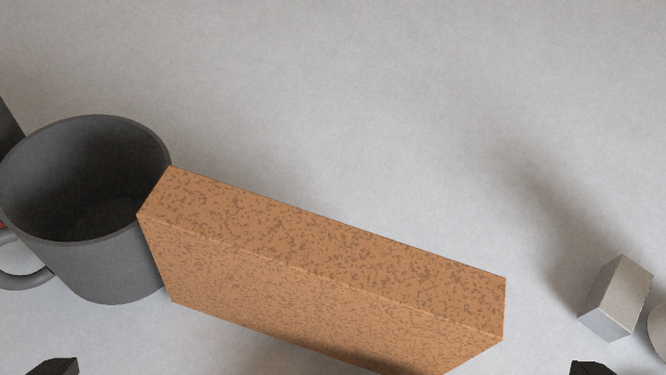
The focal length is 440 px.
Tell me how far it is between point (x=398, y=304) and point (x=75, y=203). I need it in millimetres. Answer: Around 261 millimeters
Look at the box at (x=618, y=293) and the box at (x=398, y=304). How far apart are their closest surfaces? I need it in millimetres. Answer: Around 137 millimeters
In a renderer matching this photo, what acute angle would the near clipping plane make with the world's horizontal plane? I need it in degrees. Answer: Around 35 degrees
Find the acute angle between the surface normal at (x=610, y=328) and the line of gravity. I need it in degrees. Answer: Around 90 degrees
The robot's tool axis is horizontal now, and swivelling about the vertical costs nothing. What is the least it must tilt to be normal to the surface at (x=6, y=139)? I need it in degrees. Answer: Around 0 degrees
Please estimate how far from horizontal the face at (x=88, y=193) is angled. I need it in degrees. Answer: Around 88 degrees
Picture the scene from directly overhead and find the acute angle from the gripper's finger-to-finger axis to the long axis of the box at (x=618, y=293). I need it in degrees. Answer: Around 50 degrees
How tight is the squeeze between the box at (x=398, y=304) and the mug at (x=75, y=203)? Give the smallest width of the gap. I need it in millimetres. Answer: Around 5 millimeters
